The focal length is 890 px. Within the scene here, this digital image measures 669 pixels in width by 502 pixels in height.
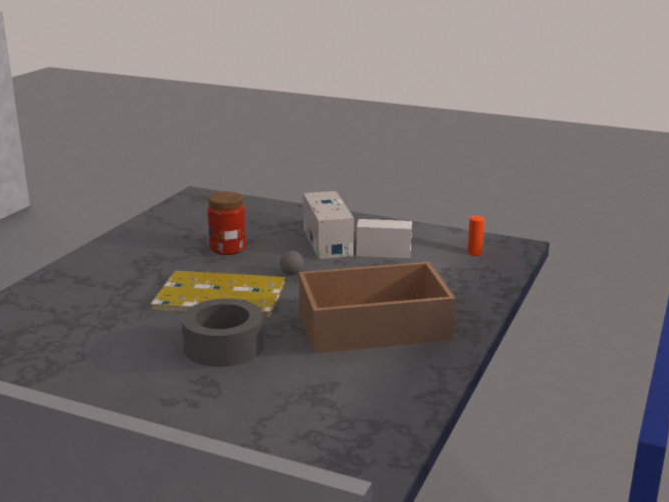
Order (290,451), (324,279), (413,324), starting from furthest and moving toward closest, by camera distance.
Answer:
(324,279) > (413,324) > (290,451)

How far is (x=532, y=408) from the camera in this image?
104.62 inches

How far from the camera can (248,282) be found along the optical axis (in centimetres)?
143.6

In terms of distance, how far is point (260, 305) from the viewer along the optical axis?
4.464 feet

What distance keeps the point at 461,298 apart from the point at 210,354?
425 mm

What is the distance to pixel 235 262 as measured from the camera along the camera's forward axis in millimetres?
1534

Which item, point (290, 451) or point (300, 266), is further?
point (300, 266)

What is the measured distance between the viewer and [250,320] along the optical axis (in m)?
1.235

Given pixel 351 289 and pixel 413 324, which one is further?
pixel 351 289

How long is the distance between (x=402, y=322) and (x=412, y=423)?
19.9 cm

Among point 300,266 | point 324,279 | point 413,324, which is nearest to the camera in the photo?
point 413,324

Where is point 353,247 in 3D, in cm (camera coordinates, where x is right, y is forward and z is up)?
(3.5, 159.6, 0.6)

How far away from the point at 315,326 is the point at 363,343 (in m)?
0.077

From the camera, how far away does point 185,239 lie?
1629 millimetres

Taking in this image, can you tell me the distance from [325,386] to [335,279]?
0.226m

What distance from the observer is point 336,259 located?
1.547m

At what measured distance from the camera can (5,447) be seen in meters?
0.968

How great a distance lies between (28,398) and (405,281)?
625 millimetres

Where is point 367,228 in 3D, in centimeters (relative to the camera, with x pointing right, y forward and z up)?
(5.8, 153.8, 3.9)

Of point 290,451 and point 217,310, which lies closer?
point 290,451

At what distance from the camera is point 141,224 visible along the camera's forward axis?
1.697m

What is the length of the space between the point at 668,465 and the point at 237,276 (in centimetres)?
152.2

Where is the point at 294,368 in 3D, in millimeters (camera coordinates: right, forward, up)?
(-55, 1210, -159)
